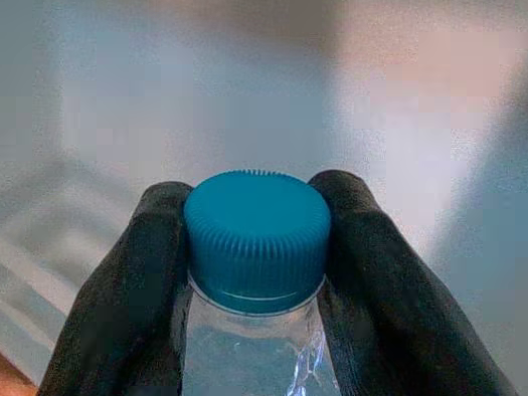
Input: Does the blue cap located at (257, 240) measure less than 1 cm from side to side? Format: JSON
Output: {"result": false}
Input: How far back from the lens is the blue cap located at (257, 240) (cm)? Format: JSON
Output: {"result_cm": 7}
